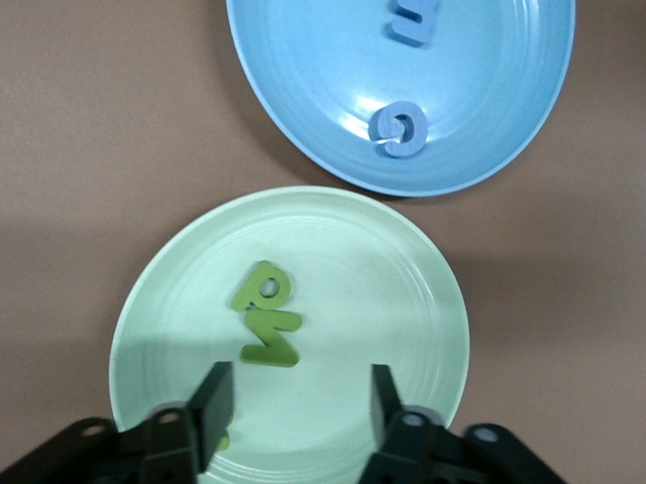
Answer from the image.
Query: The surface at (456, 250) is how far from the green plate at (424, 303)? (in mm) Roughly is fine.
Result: Close to 41 mm.
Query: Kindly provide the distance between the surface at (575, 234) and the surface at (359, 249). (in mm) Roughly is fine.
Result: They're about 162 mm apart.
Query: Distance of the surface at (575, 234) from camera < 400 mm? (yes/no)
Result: Yes
